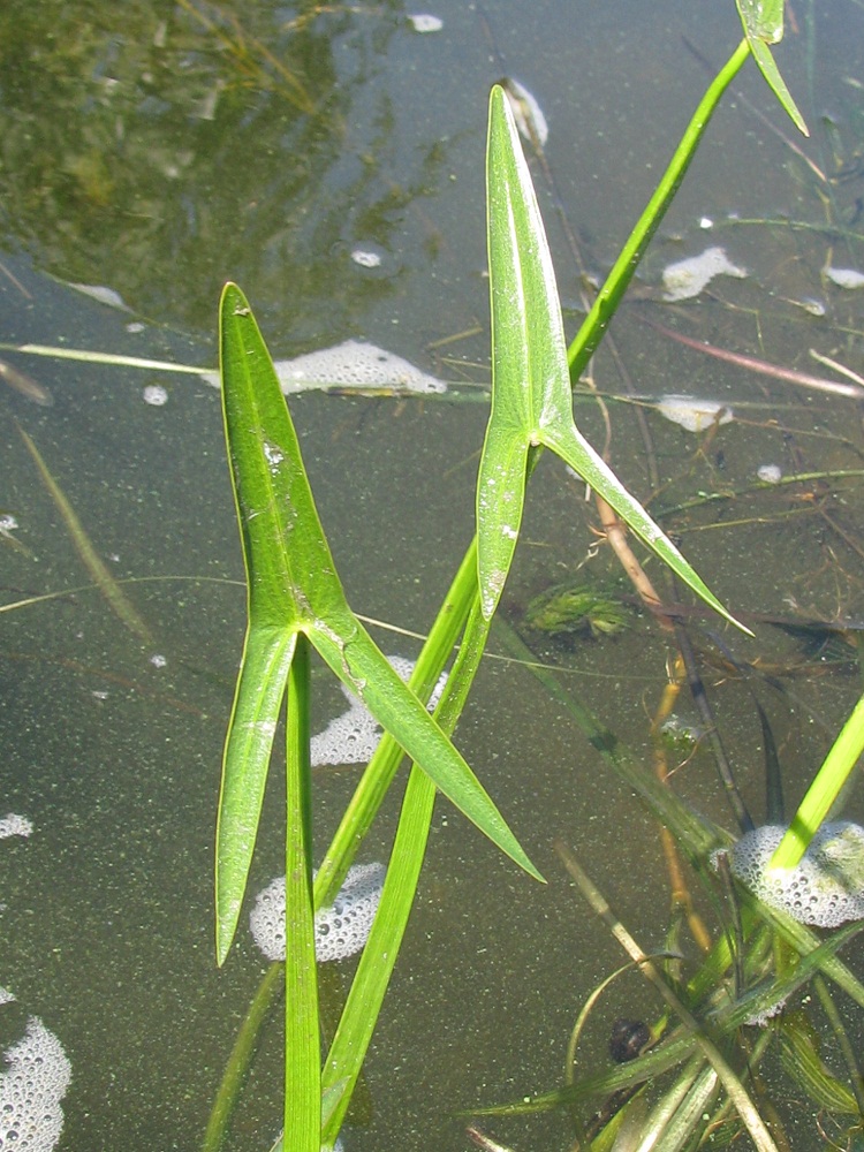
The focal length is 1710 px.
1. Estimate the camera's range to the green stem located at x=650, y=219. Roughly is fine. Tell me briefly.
Around 44 centimetres.
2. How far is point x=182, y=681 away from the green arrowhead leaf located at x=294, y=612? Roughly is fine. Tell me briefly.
Around 21 centimetres, point to point.
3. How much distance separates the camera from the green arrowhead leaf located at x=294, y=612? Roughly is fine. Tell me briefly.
Somewhere near 39 centimetres.
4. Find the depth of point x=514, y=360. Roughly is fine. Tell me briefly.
Depth: 43 centimetres.
